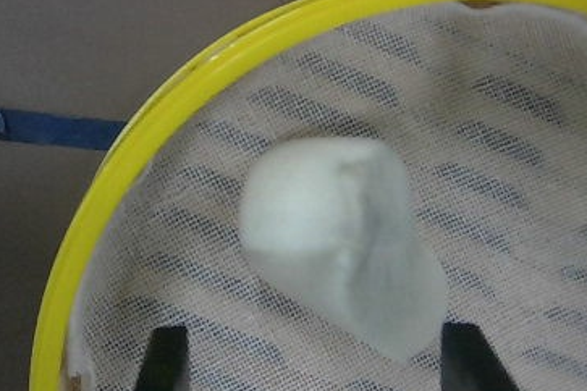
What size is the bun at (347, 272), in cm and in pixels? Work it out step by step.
Physical size ≈ 6.7 cm
Edges: (299, 139), (376, 350)
Size in pixels = √((376 - 299)² + (350 - 139)²) = 225 px
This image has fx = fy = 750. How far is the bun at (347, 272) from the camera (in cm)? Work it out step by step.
Depth = focal length × physical size / size in pixels = 750 × 6.7 / 225 = 22.3 cm
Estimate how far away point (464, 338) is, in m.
0.15
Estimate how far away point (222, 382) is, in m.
0.22
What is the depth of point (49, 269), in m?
0.24
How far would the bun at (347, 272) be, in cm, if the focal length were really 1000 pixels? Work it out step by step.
Depth = focal length × physical size / size in pixels = 1000 × 6.7 / 225 = 29.8 cm
